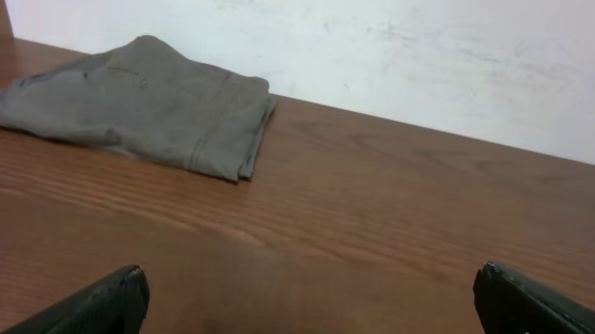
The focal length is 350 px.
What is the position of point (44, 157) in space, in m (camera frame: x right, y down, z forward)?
(-0.260, -0.010, 0.364)

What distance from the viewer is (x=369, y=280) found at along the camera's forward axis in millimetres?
307

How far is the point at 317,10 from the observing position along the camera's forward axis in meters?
0.511

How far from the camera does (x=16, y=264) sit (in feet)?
0.865

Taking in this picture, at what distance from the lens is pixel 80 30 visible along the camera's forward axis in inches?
22.54

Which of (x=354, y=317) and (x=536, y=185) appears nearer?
(x=354, y=317)

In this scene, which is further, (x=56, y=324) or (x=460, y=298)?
(x=460, y=298)

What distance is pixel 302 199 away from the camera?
38.3 cm

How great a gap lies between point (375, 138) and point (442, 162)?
0.106 meters

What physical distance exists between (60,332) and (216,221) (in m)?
0.270

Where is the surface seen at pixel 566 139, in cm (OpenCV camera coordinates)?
(47.1, -4.8, 58.0)

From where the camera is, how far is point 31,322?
0.213 feet

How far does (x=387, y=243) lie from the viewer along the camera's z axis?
34.8 cm

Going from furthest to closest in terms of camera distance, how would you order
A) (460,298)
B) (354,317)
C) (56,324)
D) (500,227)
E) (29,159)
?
(500,227) → (29,159) → (460,298) → (354,317) → (56,324)

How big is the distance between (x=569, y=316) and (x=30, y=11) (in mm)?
748

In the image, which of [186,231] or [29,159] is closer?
[186,231]

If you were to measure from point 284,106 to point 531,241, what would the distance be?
390 mm

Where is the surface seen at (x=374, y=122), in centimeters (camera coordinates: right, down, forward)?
(13.0, -7.6, 58.0)

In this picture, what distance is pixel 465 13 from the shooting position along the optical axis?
490mm

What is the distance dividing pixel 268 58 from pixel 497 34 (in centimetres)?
35.3

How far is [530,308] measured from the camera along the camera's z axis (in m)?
0.071

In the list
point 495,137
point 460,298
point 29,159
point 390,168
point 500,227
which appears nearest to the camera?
point 460,298

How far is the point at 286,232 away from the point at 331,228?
4.7 centimetres
